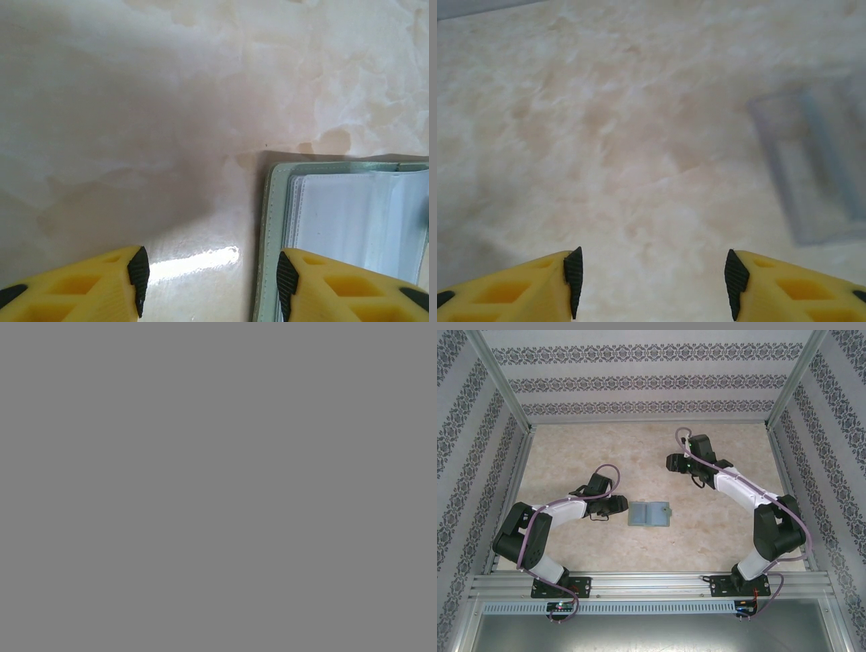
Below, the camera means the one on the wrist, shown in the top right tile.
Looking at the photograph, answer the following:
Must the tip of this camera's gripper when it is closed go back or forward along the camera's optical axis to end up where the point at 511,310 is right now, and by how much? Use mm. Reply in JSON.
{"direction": "back", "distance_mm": 37}

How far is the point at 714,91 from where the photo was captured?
0.27 meters

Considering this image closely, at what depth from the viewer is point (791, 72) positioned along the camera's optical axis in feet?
0.82

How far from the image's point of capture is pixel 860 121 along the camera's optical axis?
0.21 meters

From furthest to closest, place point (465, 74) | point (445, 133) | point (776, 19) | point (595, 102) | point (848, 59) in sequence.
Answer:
point (465, 74), point (445, 133), point (595, 102), point (776, 19), point (848, 59)

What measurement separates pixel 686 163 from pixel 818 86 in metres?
0.14

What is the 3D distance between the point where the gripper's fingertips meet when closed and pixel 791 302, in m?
0.05

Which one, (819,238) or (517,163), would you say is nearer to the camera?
(819,238)

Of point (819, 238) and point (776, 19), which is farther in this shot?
point (776, 19)

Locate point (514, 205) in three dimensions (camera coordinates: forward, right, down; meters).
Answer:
(0.322, -0.169, 0.051)

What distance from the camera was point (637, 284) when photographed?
239 millimetres

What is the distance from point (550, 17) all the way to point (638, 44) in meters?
0.19

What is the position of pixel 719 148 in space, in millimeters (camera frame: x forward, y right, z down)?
(252, 64, -15)

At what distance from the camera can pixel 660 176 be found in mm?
264

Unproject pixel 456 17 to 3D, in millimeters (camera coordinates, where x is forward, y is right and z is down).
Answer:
(537, -400, -300)

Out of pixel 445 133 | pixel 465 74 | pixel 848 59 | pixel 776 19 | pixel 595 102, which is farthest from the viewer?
pixel 465 74

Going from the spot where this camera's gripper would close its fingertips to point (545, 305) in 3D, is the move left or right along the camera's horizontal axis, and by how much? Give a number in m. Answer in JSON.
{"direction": "left", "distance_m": 0.028}

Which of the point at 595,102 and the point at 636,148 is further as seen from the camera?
the point at 595,102

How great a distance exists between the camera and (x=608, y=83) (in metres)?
0.33

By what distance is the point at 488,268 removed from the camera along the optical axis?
30.7 cm

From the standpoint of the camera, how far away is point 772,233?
213mm

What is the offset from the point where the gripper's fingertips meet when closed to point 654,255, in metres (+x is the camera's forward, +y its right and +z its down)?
(0.149, 0.001, 0.049)

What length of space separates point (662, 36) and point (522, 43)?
247 mm

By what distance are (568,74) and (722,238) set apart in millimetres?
289

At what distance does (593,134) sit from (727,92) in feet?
0.51

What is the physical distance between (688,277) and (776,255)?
0.07 metres

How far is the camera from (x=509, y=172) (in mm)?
342
